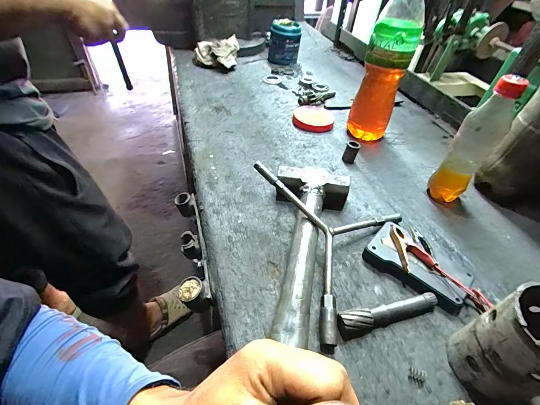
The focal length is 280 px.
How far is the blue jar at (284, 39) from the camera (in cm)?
83.6
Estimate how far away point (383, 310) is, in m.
0.30
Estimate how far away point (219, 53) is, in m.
0.76
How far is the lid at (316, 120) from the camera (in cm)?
61.3
